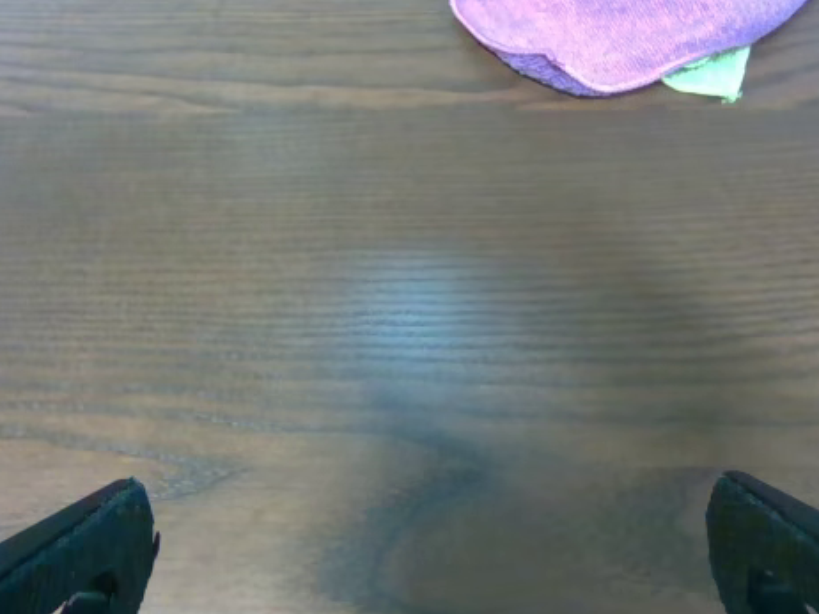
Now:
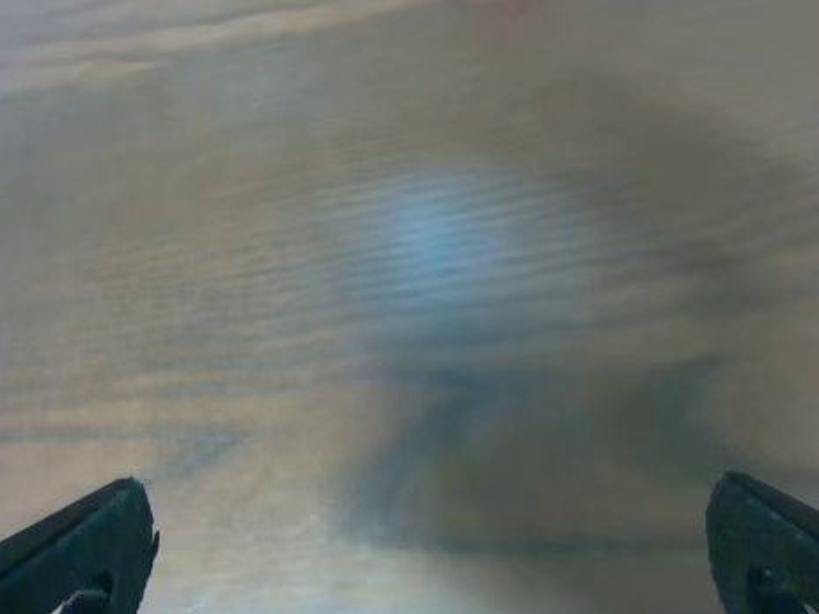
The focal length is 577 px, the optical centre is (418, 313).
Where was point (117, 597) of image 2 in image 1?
on the gripper
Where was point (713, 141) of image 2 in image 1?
[719, 271]
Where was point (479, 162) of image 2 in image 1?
[506, 252]
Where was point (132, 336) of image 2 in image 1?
[146, 354]
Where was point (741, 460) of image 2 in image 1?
hidden
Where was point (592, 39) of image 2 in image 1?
[620, 164]
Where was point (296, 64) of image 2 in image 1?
[349, 135]
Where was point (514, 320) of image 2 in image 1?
[521, 403]
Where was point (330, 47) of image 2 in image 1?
[383, 125]
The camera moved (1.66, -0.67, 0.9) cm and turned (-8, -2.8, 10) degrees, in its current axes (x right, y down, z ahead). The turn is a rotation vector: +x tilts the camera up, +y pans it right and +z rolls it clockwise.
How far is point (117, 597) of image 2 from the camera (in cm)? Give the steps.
Match in image 1: it moves with the camera, so can't triangulate
Depth ≈ 8.6 cm
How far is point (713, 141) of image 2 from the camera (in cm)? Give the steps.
Match in image 1: (719, 271)
Lens distortion: small
Corrected for the turn = (719, 271) rotated by (8, 2.8, -10) degrees = (745, 129)
Shift in x = 745 − 713 = 32 px
Pixels from centre = 745 − 418 = 327 px
Depth = (focal length × move right − pixels from centre × move ahead) / shift = (577 × 1.66 − 327 × 0.9) / 32 = (957.82 − 294.3) / 32 = 663.52 / 32 = 20.7 cm
